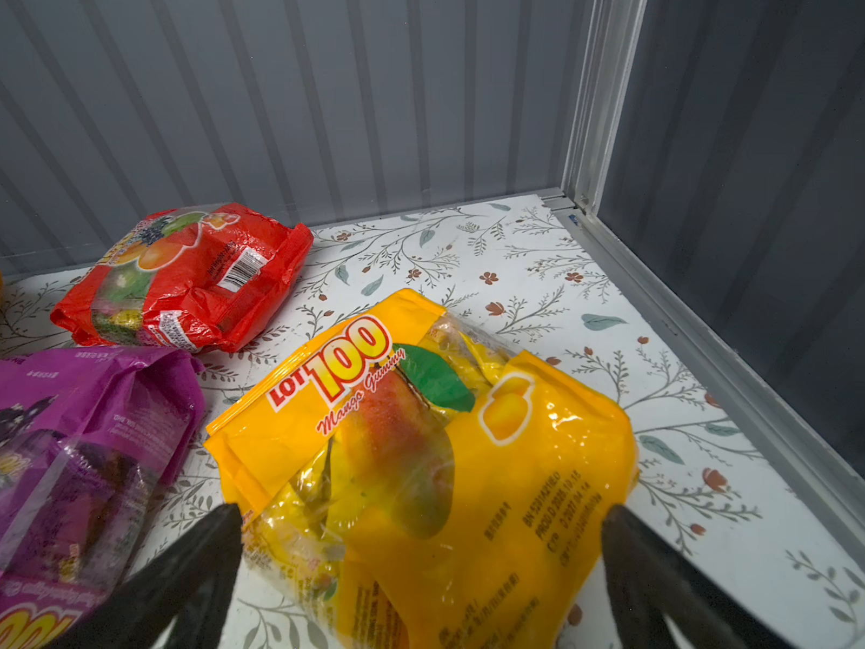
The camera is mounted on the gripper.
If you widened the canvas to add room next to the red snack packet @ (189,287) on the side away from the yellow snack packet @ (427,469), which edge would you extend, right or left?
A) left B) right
A)
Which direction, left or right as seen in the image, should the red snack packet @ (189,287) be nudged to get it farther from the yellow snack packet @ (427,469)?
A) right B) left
B)
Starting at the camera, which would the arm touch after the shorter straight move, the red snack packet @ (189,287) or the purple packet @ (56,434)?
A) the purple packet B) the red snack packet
A)
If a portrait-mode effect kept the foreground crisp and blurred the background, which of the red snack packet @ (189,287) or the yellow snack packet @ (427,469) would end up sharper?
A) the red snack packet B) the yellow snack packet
B)
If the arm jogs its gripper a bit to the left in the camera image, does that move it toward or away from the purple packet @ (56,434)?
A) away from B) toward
B)
